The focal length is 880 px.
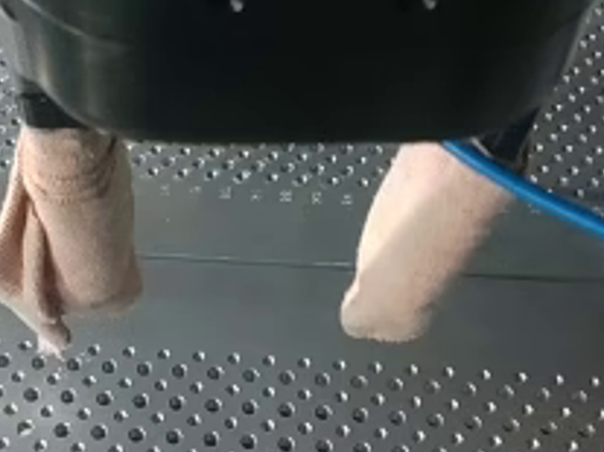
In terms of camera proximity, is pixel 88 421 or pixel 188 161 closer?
pixel 88 421

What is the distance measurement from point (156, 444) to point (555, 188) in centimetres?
31.3

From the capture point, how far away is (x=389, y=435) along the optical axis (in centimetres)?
48.2

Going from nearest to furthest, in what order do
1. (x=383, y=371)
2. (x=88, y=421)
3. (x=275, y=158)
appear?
(x=88, y=421)
(x=383, y=371)
(x=275, y=158)

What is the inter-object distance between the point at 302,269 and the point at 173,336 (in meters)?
0.09

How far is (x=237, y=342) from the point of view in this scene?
0.51 metres

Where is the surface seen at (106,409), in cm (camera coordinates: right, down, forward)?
(-10.6, 10.0, 47.3)

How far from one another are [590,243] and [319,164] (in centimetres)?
17.7

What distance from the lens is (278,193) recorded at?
582 mm

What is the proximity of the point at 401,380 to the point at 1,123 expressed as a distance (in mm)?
321

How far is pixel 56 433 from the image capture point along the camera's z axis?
462 millimetres

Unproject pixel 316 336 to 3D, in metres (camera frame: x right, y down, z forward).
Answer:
(0.008, 0.064, 0.516)

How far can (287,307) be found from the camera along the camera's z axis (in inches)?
20.74

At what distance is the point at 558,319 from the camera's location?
541 mm

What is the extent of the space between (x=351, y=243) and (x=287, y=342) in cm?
8.5

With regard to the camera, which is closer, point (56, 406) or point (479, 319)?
point (56, 406)

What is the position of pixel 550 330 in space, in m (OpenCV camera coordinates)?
(0.143, 0.061, 0.535)

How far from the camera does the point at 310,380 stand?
0.50 meters

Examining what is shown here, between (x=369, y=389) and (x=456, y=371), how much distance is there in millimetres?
52

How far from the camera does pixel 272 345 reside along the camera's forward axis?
1.671 ft

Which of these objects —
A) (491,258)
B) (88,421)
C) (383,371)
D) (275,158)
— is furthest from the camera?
(275,158)

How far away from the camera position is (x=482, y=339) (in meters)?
0.53

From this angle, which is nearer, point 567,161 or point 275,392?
point 275,392
